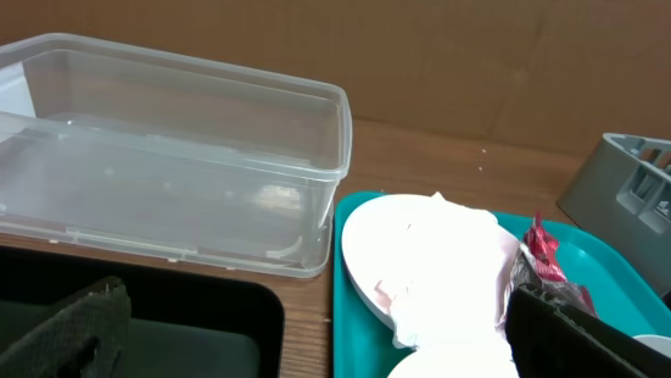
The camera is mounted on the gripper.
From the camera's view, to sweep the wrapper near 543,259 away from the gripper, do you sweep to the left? no
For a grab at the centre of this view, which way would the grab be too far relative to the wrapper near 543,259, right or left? left
